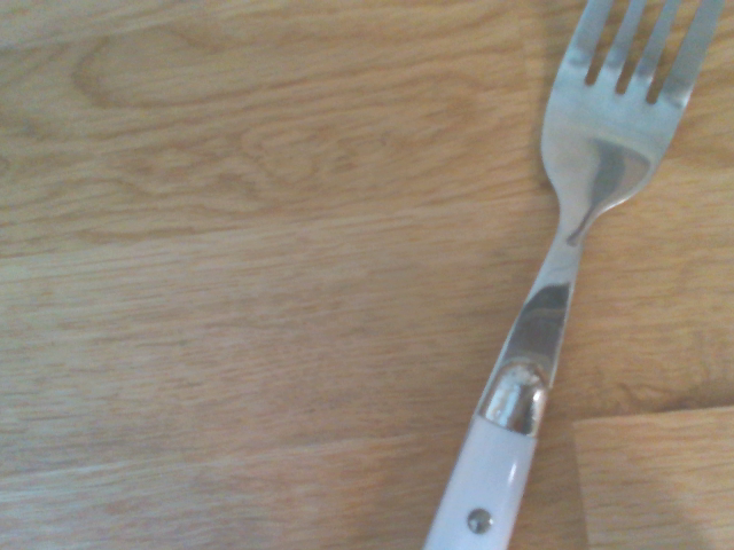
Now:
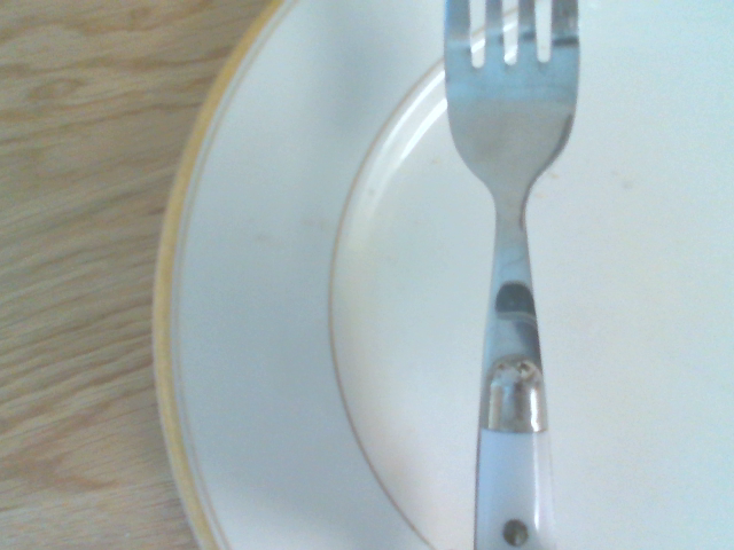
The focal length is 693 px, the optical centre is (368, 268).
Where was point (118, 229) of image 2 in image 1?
out of view
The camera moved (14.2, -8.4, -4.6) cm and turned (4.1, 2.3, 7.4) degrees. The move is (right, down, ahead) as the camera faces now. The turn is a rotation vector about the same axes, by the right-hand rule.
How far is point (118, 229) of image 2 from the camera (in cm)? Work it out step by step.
Same point in image 1: out of view, so can't triangulate
Depth by eye ≈ 20.4 cm
